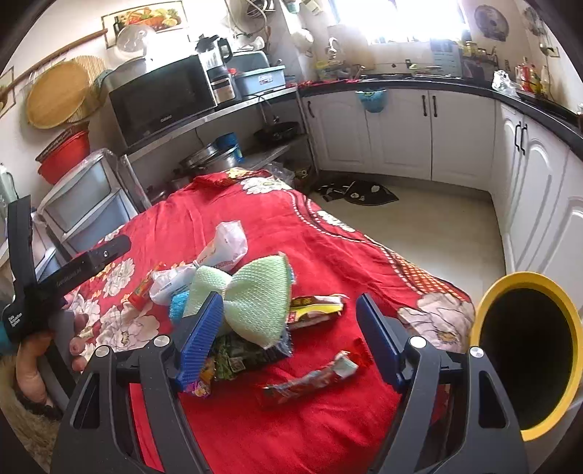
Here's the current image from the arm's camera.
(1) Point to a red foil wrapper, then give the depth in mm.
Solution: column 310, row 379, 160 millimetres
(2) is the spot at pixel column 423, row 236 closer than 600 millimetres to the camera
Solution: nope
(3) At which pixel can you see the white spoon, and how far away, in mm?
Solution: I can't spot any white spoon.
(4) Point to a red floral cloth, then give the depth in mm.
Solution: column 254, row 226, 379 millimetres
